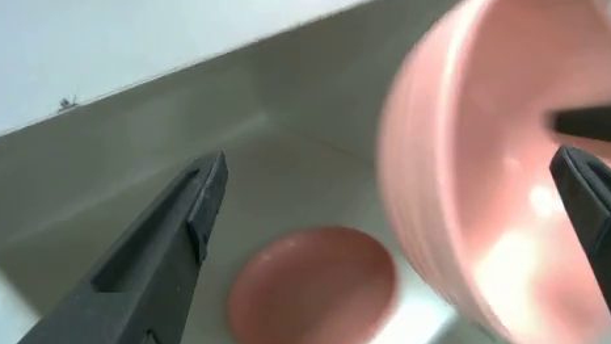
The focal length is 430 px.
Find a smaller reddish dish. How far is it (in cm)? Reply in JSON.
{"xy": [310, 290], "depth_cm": 43.1}
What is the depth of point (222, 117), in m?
0.726
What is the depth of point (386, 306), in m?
0.409
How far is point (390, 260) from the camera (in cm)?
44.5
